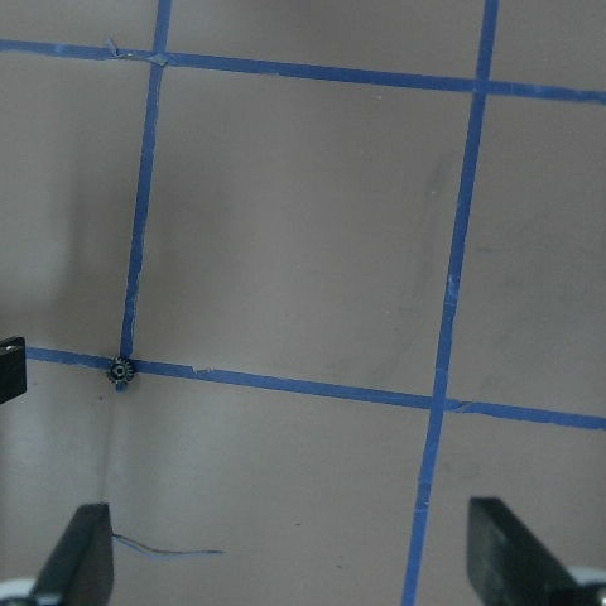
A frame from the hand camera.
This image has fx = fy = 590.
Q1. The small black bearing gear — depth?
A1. 46.1 cm

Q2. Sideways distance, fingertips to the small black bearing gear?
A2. 10.9 cm to the left

